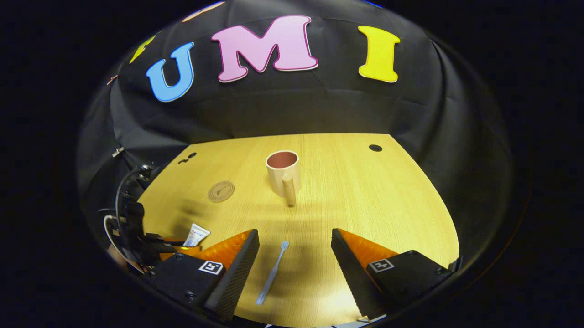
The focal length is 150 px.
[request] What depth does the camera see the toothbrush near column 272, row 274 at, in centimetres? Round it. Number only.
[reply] 19
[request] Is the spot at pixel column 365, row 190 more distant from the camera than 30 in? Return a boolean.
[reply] False
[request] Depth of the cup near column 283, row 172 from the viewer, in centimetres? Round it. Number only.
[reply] 30
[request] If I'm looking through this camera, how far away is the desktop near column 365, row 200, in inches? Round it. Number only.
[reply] 12
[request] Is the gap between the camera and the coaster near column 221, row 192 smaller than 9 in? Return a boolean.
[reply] False
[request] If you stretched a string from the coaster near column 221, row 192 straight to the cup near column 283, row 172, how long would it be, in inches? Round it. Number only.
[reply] 9
